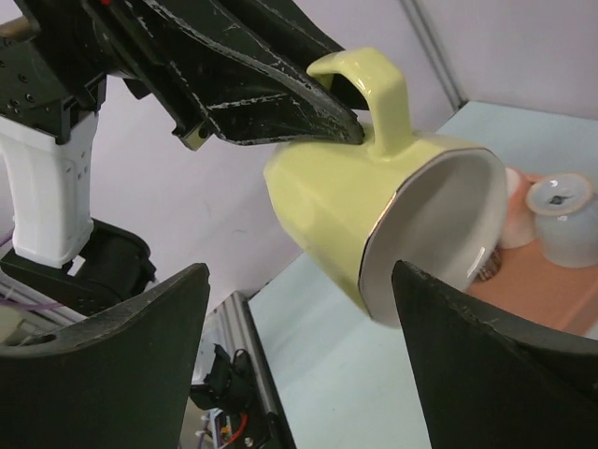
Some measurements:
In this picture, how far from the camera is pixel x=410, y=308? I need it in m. 0.124 metres
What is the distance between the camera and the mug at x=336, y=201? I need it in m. 0.142 metres
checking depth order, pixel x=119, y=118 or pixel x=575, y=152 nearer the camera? pixel x=575, y=152
